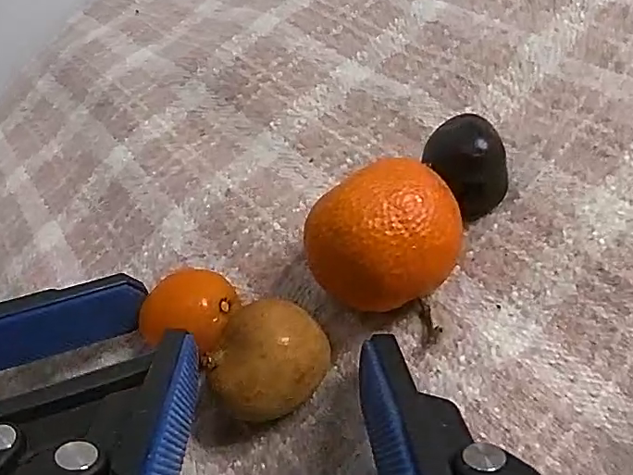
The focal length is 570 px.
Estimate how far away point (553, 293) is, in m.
0.12
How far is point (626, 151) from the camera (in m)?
0.13
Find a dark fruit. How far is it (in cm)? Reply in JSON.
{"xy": [465, 152], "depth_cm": 13.3}
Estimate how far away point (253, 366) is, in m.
0.12
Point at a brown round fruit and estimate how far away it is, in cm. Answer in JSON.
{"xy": [270, 361], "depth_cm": 12.1}
